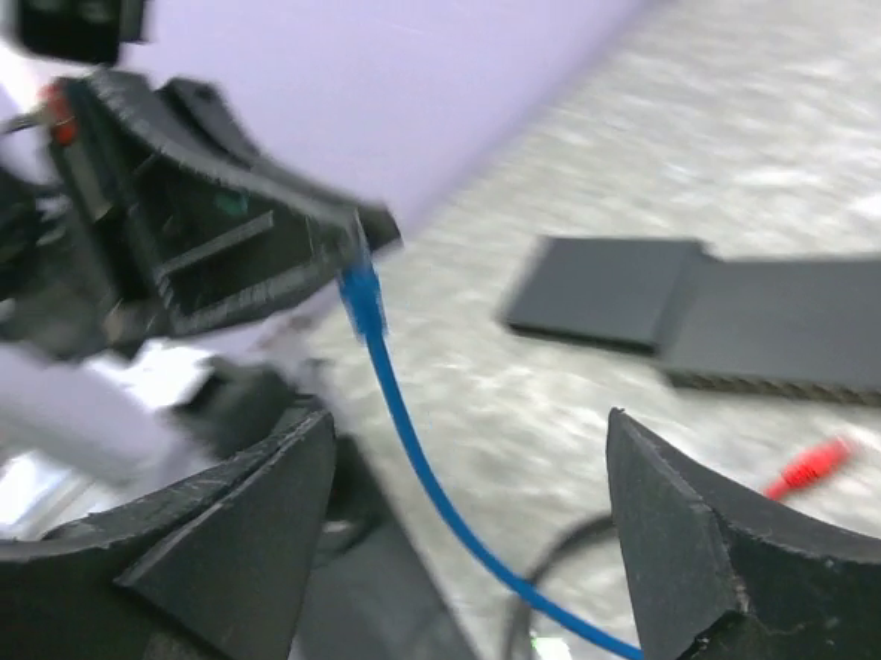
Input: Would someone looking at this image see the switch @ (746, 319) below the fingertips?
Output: no
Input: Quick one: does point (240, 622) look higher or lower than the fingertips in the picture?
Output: lower
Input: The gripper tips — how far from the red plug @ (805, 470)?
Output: around 0.258 m
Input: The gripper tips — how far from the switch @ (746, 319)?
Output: around 0.291 m
